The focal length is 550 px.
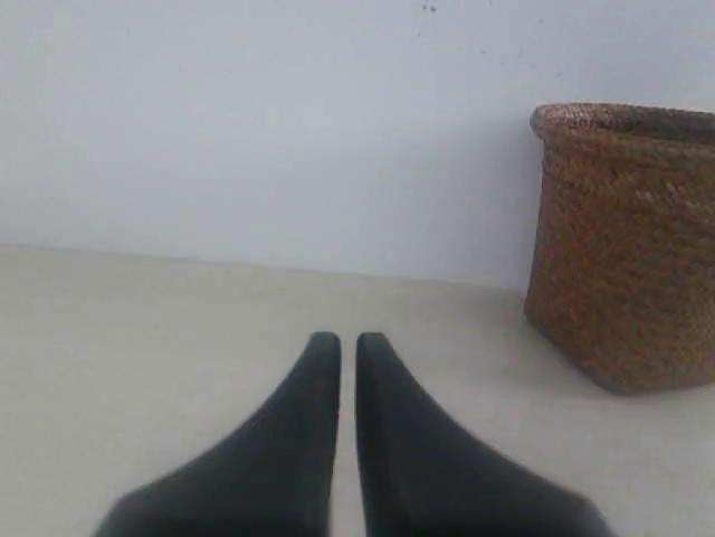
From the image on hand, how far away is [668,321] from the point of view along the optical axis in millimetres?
466

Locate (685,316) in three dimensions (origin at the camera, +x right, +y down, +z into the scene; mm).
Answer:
(274, 60, 462)

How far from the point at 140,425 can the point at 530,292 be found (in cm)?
40.2

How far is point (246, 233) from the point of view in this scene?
687 millimetres

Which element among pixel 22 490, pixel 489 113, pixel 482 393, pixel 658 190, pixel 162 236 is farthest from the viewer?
pixel 162 236

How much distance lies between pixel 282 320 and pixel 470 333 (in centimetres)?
20.5

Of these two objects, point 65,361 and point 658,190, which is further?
point 65,361

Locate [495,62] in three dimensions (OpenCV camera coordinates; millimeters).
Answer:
(149, -193, 588)

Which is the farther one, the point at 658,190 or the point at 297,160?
the point at 297,160

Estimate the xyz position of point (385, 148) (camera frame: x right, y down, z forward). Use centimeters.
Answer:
(3.5, -11.0, 63.1)

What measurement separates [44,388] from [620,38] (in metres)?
0.638

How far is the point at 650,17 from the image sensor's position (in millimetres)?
563

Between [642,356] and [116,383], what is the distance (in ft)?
1.505

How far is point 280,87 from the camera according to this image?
0.612 meters

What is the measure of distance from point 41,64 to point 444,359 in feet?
1.785

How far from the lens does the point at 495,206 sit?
2.143 feet

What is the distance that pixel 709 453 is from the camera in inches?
17.47

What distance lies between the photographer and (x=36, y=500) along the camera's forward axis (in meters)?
0.361

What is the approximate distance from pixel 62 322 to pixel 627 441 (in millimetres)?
539

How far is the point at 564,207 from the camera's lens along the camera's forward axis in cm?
50.3

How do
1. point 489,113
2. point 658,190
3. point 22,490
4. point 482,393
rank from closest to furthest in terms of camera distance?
point 22,490
point 658,190
point 482,393
point 489,113

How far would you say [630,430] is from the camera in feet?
1.527

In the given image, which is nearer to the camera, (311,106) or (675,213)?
(675,213)
